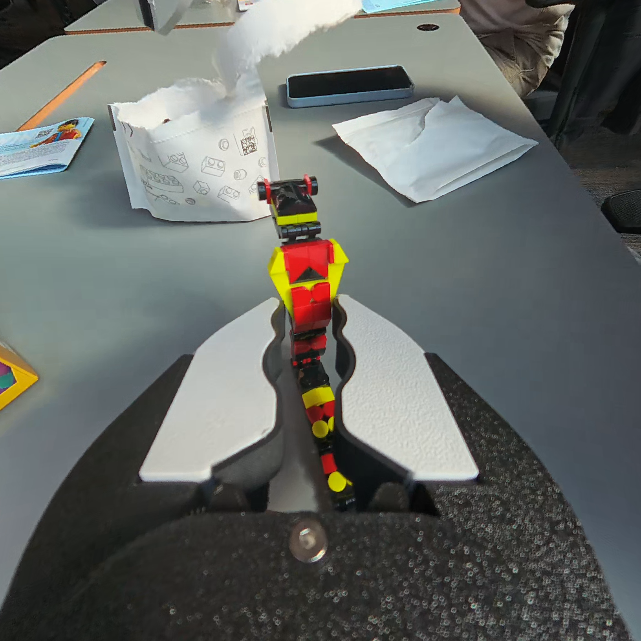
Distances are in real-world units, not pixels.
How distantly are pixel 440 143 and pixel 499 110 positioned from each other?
117 mm

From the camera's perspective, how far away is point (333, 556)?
1.88 inches

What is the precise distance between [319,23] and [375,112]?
0.751 feet

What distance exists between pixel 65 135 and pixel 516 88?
1044 millimetres

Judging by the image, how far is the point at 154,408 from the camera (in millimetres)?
76

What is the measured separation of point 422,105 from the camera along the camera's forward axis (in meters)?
0.347

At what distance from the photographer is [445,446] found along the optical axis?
2.70 inches

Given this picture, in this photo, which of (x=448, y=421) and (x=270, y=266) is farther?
(x=270, y=266)

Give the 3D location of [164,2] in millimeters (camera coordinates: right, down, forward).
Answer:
(-84, -171, 169)

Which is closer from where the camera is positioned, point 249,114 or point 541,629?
point 541,629

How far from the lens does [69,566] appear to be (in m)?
0.049

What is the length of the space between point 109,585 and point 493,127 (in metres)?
0.403

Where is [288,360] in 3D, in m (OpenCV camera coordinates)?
(-0.019, 0.024, 0.189)

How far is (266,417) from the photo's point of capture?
7.4 cm

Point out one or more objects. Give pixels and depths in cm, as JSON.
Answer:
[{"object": "pale blue case", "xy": [348, 84], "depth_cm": 38.9}]

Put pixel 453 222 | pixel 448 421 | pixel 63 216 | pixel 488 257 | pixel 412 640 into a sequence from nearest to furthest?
pixel 412 640 → pixel 448 421 → pixel 488 257 → pixel 453 222 → pixel 63 216

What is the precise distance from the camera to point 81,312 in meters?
0.215

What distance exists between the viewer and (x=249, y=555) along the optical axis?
0.048m
